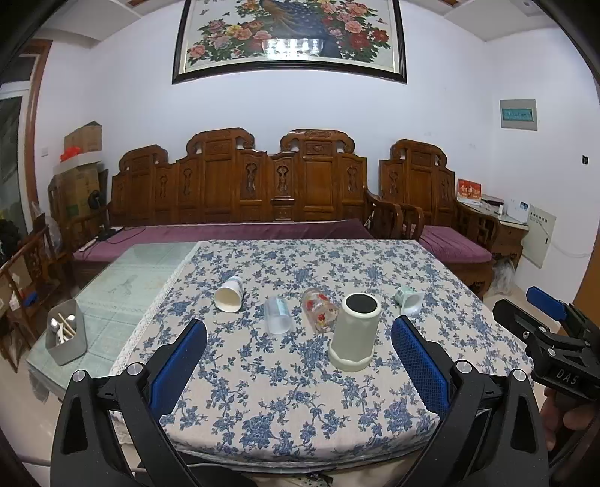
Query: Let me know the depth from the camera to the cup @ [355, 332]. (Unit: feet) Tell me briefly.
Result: Roughly 1.1 ft from the viewpoint.
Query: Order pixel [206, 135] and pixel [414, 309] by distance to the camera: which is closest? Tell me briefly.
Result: Pixel [414, 309].
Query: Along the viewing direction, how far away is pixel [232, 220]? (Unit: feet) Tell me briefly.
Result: Looks like 5.1 ft.
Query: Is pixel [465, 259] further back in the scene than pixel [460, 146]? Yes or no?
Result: No.
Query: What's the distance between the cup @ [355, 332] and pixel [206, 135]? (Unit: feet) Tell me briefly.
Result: ~5.4 ft
